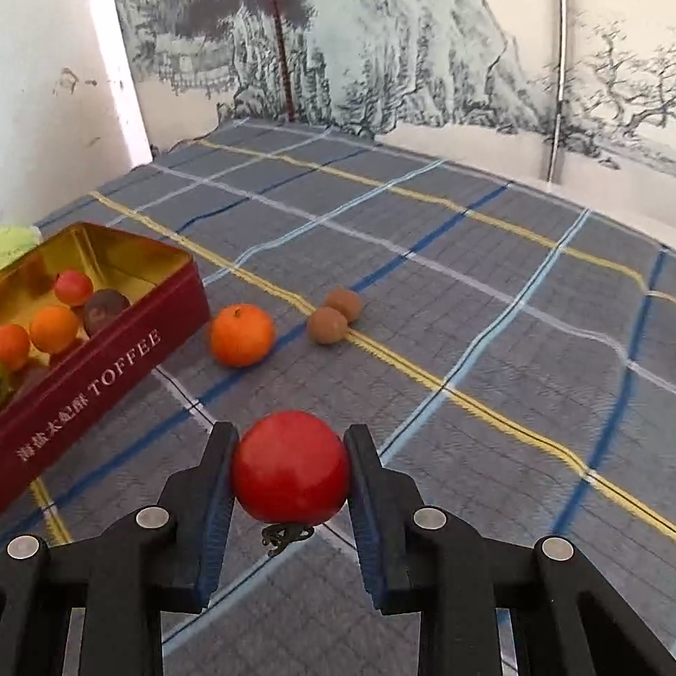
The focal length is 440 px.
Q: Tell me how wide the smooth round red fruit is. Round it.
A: 3 cm
